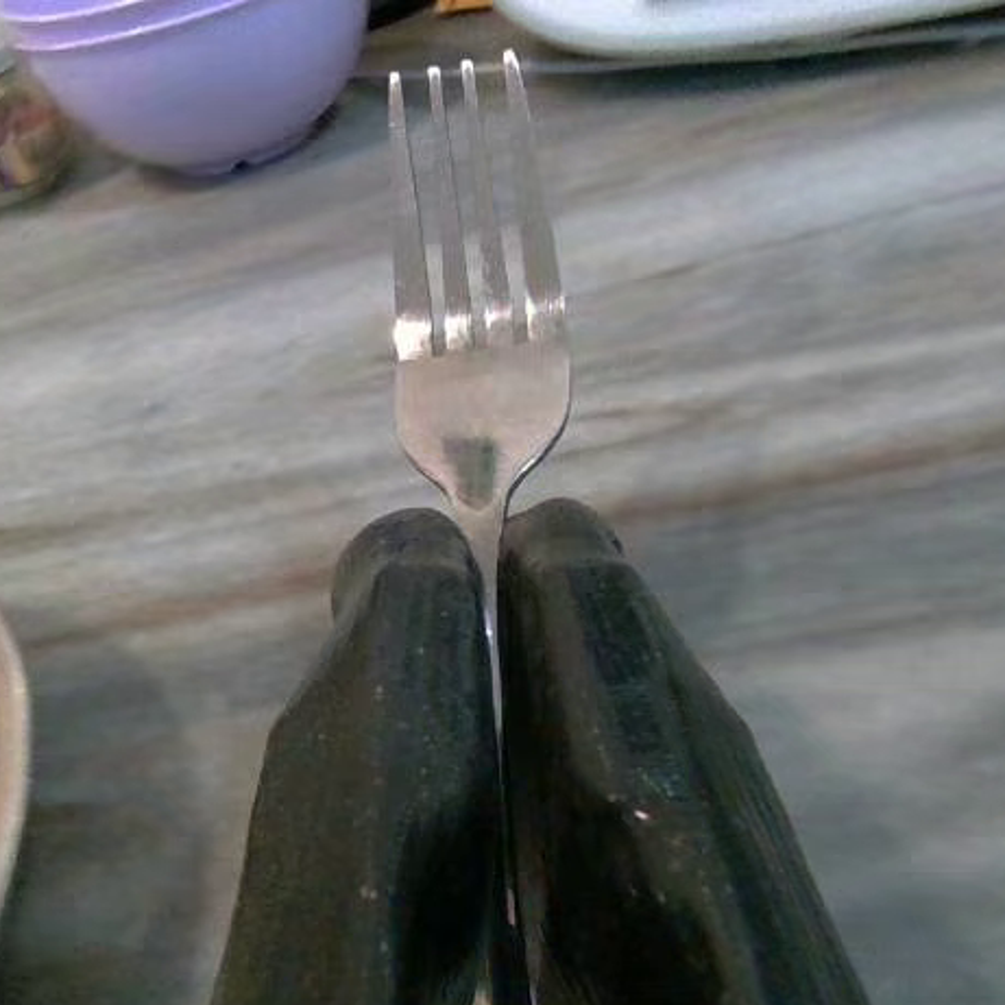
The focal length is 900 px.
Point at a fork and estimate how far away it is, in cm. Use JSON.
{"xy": [482, 365], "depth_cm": 12.1}
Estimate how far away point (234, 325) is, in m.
0.255
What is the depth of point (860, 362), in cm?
18.2
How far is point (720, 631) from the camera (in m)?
0.142
